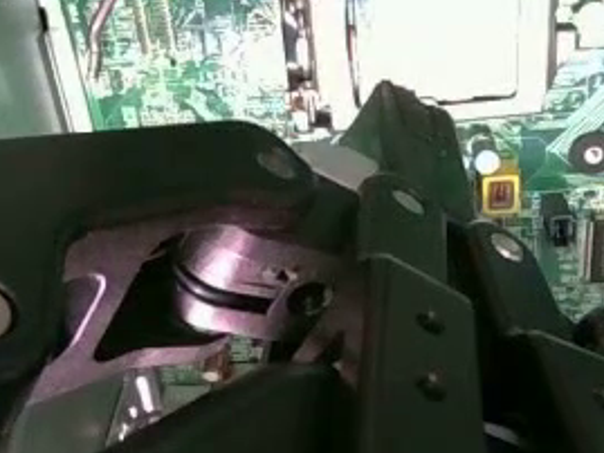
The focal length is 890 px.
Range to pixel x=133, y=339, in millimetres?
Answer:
106
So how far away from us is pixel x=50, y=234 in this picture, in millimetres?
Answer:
84
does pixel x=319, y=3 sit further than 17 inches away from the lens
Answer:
No.
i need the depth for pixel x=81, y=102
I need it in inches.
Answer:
9
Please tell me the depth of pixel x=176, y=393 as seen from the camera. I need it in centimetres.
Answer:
27
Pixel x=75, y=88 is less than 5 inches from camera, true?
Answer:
No.
